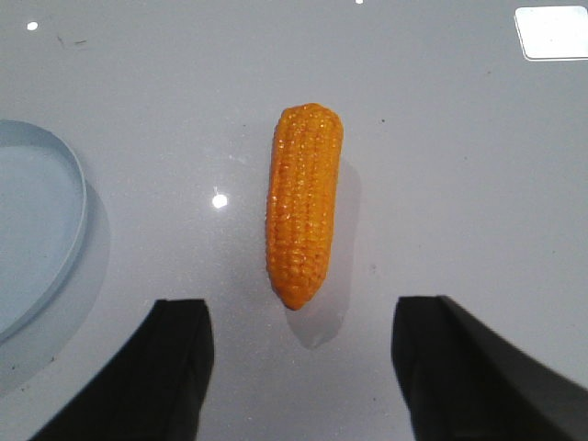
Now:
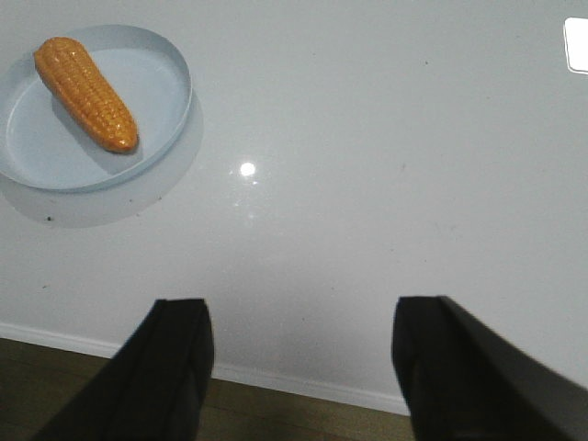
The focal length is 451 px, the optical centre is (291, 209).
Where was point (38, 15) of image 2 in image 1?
out of view
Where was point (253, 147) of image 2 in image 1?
[175, 265]
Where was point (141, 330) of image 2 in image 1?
on the gripper
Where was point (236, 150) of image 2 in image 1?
[154, 272]
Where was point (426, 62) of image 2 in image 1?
[384, 120]
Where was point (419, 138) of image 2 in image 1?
[389, 224]
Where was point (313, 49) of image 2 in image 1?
[243, 118]
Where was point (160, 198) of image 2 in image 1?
[52, 360]
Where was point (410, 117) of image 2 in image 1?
[373, 196]
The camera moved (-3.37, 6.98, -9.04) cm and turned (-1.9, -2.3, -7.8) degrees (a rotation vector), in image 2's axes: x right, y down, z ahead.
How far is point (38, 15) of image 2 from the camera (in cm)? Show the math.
In image 1: out of view, so can't triangulate
Estimated depth ~ 48.4 cm
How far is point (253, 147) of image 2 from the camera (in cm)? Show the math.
In image 1: (175, 265)
Lens distortion: small
Without the rotation = (175, 265) rotated by (1.9, 2.3, 7.8) degrees = (189, 235)
Shift in y = 235 - 147 = 88 px
Pixels from centre = 235 - 209 = 26 px
Depth = (focal length * move down - pixels from centre * move ahead) / shift = (451 * 6.98 - 26 * (-9.04)) / 88 = (3147.98 - (-235.04)) / 88 = 3383.02 / 88 = 38.4 cm
